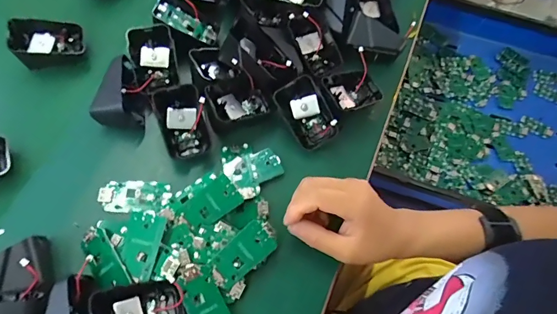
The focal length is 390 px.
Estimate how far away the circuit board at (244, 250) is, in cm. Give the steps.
Endpoints: (213, 280), (271, 228)
True size ≈ 6.8 cm
Size in the image = √((271 - 213)² + (280 - 228)²) = 78 px
Depth = focal length × true size / size in the image = 390 × 6.8 / 78 = 34.0 cm
